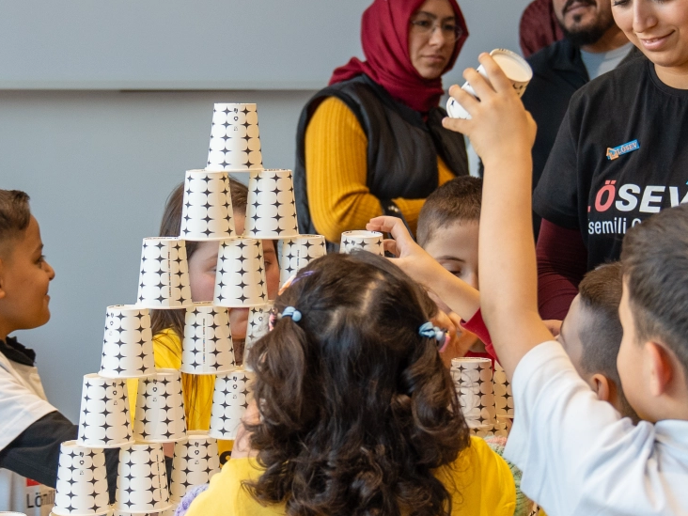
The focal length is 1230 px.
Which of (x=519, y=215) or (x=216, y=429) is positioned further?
(x=216, y=429)

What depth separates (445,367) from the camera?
1.48m

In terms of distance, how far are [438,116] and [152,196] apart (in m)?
1.27

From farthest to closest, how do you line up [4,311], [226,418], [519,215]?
[4,311], [226,418], [519,215]

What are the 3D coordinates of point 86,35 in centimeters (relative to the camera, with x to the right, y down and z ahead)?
(-87, -75, 413)

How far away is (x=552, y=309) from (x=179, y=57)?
257 cm

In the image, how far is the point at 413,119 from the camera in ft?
10.9

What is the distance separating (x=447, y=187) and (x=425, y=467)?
980mm

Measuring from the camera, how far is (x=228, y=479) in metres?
1.41

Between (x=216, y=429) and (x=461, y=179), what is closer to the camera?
(x=216, y=429)

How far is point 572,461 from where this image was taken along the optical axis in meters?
1.18

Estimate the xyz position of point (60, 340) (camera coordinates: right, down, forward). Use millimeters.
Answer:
(-974, 284, 4215)

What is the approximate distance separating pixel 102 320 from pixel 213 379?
2.23m

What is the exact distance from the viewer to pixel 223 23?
167 inches

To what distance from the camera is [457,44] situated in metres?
3.45

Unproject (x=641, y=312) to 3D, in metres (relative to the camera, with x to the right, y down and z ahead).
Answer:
(0.29, 0.05, 1.20)

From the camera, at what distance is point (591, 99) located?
1.92m

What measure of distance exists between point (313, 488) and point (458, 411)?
0.66ft

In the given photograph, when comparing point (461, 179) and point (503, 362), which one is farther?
point (461, 179)

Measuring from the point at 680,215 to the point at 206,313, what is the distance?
0.82 metres

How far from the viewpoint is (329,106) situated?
3190 mm

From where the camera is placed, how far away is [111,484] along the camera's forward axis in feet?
6.08

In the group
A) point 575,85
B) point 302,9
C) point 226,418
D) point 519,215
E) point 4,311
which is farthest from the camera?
point 302,9
